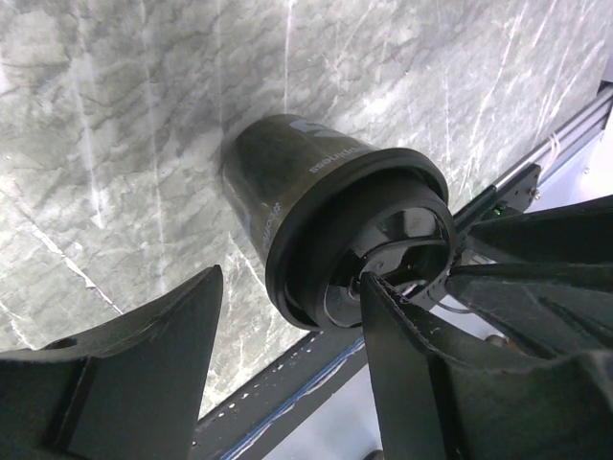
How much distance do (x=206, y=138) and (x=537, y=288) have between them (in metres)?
0.165

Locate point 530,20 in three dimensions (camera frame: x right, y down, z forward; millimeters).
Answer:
(196, -185, 323)

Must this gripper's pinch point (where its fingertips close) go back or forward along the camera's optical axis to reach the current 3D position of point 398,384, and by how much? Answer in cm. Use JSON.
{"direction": "back", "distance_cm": 6.1}

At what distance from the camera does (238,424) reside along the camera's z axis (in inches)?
13.56

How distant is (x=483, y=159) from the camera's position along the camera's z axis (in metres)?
0.391

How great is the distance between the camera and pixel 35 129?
15.1 cm

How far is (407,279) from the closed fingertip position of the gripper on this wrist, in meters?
0.053

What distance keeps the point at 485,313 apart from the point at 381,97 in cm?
16.9

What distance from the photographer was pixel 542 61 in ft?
1.213

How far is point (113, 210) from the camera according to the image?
186 millimetres

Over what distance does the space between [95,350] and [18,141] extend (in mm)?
126

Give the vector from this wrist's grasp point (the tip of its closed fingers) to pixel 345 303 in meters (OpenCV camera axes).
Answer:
(0.022, 0.011, 0.001)

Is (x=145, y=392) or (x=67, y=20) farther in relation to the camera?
(x=67, y=20)

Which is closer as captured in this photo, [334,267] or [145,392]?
[145,392]

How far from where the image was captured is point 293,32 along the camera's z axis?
0.650 feet

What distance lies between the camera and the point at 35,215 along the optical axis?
0.166 m

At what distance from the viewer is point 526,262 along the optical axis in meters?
0.169

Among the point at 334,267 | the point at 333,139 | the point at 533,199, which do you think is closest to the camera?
the point at 334,267

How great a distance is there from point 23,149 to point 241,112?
0.101 meters

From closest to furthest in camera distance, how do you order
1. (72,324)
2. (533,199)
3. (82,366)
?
(82,366) < (72,324) < (533,199)

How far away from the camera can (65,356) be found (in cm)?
6.1

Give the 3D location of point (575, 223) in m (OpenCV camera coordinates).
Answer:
(0.110, -0.004, 0.151)

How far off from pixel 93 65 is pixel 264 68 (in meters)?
0.082

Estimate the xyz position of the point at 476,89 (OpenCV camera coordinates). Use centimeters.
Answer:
(14.9, -12.4, 32.3)

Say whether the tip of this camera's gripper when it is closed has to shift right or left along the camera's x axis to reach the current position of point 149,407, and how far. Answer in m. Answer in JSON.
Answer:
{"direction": "left", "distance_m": 0.029}

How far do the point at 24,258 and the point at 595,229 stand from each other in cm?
24.7

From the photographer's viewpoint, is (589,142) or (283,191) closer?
(283,191)
